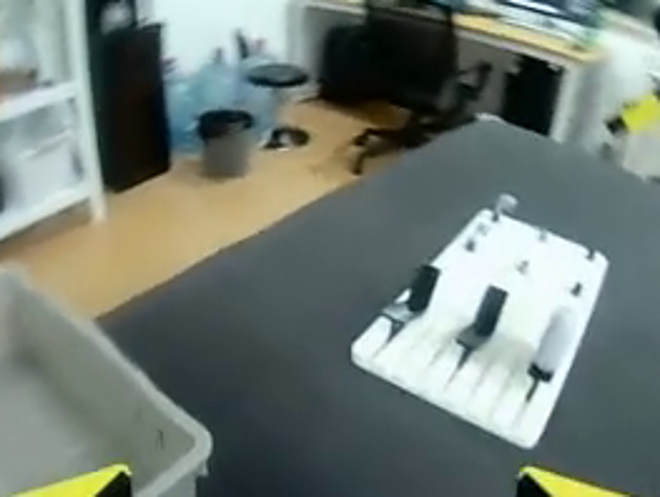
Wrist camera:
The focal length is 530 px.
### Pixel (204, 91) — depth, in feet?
7.9 ft

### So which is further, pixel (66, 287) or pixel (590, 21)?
Pixel (590, 21)

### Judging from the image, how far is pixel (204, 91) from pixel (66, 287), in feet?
4.0 ft

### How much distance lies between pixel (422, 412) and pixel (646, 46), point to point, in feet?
9.0 ft

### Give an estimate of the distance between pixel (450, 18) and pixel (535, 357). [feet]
6.1 ft

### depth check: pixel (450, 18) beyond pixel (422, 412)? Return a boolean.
True

